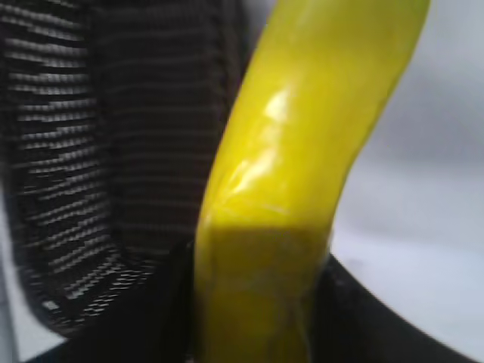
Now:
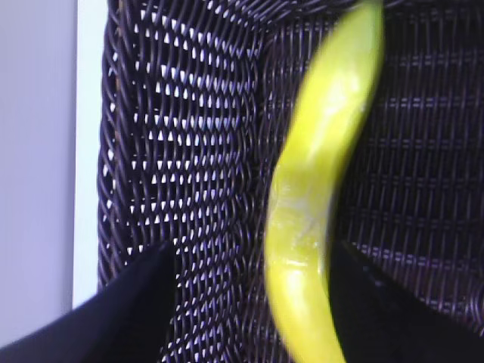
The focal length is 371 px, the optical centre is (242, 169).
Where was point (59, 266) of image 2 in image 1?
out of view
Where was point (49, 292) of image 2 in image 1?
out of view
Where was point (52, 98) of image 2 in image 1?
out of view
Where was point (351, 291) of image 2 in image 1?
on the gripper
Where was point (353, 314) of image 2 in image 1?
on the gripper
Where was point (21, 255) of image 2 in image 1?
out of view
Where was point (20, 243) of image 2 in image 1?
out of view
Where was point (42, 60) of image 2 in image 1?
out of view
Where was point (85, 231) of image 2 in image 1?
out of view
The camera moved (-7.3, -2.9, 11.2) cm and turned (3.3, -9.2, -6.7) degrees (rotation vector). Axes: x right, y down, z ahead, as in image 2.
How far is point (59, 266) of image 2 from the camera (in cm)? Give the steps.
Same point in image 1: out of view, so can't triangulate
Depth by eye: about 34.5 cm
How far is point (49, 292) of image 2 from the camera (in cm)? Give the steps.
Same point in image 1: out of view, so can't triangulate
Depth by eye: about 35.1 cm
